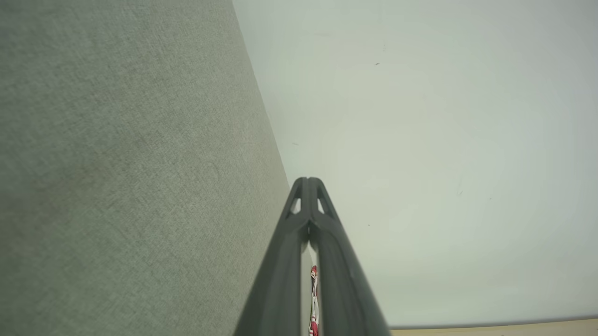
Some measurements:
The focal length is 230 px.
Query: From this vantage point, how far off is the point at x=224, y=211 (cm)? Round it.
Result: 23
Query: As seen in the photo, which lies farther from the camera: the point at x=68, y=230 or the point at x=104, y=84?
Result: point at x=104, y=84
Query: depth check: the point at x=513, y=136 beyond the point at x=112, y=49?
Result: yes
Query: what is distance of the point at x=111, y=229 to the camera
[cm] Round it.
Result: 13
